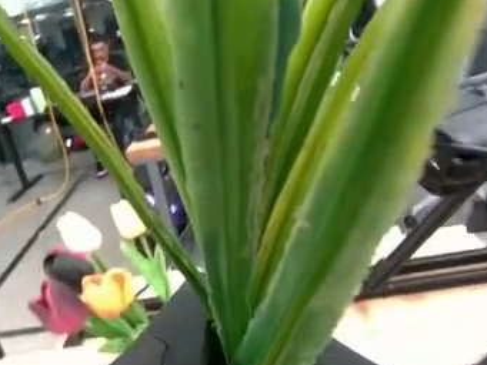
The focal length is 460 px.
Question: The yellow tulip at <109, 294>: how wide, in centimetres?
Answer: Approximately 4.1 centimetres

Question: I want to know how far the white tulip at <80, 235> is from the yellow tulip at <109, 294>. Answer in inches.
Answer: Approximately 3.6 inches

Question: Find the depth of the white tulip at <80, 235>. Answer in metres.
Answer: Approximately 0.442 metres

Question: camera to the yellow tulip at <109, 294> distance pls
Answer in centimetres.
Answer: Approximately 37.2 centimetres

